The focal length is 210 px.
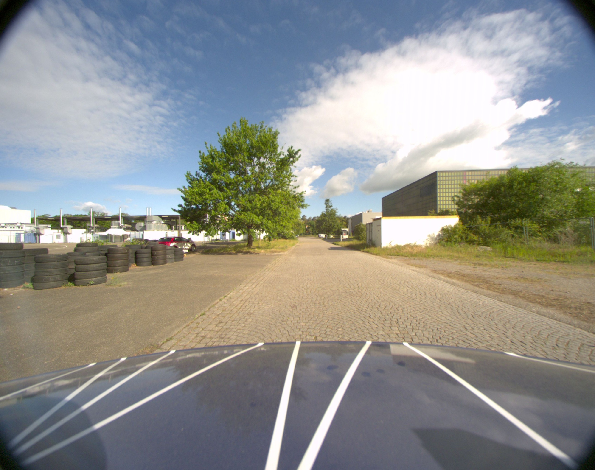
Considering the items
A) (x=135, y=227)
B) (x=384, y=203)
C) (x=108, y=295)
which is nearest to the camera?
(x=108, y=295)

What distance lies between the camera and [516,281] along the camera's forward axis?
21.9 ft

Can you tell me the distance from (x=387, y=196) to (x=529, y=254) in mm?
40490

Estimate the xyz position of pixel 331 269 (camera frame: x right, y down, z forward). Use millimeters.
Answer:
(1477, 1430, 9446)

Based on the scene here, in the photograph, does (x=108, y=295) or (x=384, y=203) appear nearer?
(x=108, y=295)

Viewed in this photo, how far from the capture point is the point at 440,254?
13177 mm

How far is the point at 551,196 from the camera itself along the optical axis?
14.5m

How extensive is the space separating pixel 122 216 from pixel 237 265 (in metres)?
61.7

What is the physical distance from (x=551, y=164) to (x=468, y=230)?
6620 mm

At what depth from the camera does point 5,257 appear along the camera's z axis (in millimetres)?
5844

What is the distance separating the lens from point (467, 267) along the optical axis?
9.17m

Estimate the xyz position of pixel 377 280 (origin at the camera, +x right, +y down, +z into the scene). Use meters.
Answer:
(2.69, 1.46, 7.10)

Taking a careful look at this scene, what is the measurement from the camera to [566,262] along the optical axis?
946 centimetres

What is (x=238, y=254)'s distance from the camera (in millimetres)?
17080

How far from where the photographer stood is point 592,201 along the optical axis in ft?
48.0

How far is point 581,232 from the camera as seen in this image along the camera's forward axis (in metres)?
14.5

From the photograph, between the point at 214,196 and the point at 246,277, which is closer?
the point at 246,277

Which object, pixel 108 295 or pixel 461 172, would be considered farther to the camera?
pixel 461 172

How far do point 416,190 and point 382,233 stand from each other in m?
25.3

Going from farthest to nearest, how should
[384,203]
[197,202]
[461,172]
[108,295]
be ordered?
[384,203]
[461,172]
[197,202]
[108,295]

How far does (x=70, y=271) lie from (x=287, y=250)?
48.7ft

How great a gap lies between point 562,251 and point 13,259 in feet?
74.0

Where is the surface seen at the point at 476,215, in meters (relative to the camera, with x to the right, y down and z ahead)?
(15.03, -1.84, 17.63)
